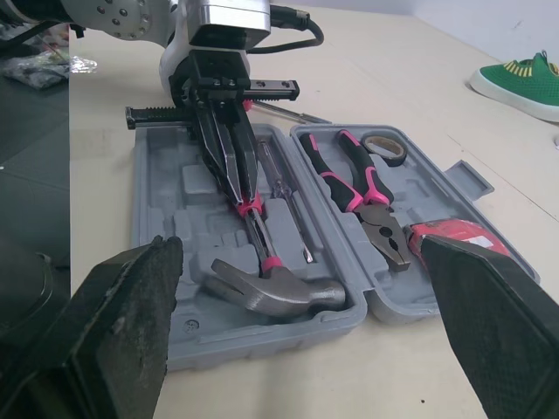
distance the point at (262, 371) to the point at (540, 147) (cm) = 45
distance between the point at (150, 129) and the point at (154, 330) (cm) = 23
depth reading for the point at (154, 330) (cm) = 7
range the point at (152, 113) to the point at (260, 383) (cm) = 19
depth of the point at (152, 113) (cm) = 24
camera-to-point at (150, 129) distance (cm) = 27
